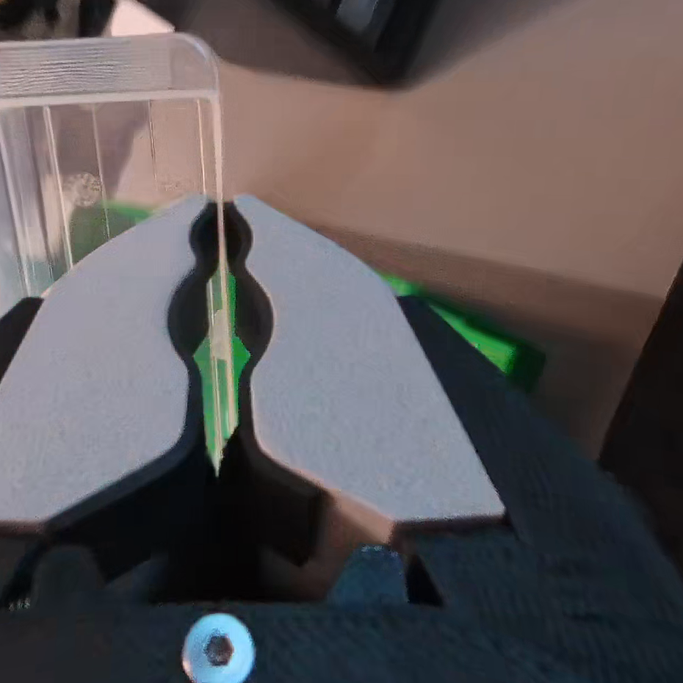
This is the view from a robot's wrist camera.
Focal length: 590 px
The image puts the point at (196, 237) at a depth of 10.6cm.
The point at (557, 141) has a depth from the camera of 28.9cm.
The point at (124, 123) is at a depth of 12.3cm.
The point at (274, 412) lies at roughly 7.8cm from the camera.
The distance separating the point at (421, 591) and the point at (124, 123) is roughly 10.9cm.
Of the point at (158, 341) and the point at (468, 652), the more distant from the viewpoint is the point at (158, 341).
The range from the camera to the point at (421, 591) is 6.7cm.
